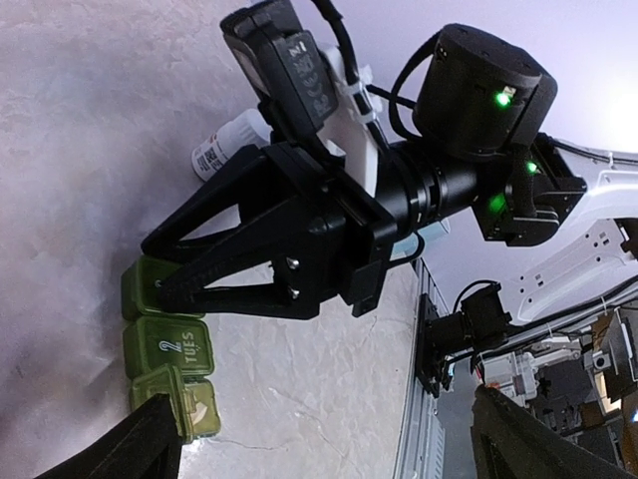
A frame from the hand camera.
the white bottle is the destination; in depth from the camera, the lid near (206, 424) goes farther
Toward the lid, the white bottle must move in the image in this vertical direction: down.
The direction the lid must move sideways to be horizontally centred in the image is right.
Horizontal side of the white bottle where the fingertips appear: right
